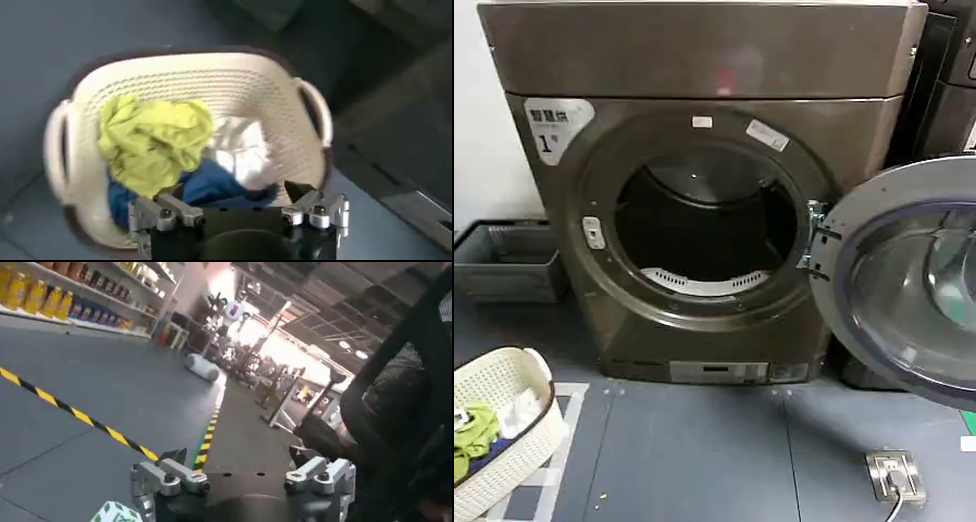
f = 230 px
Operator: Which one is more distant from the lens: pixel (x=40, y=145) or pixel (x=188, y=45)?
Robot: Pixel (x=188, y=45).
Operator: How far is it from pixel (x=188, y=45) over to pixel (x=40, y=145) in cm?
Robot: About 48.2 cm.
